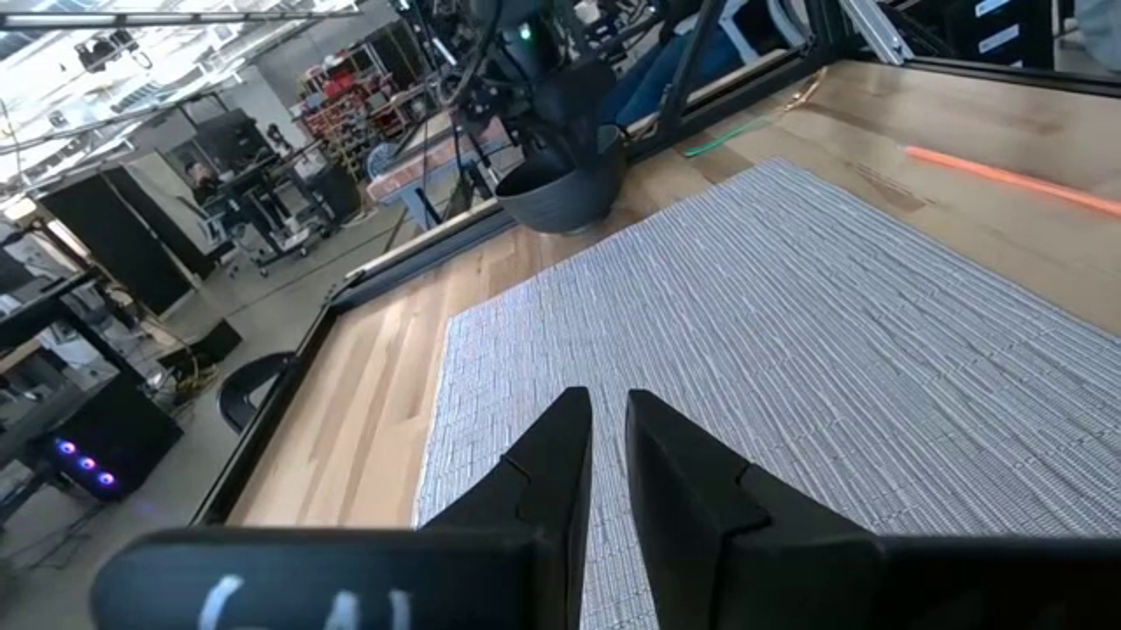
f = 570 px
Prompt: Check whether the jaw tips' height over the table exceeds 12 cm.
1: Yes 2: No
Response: 1

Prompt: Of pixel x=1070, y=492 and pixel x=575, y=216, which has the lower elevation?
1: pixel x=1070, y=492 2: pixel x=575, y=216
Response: 1

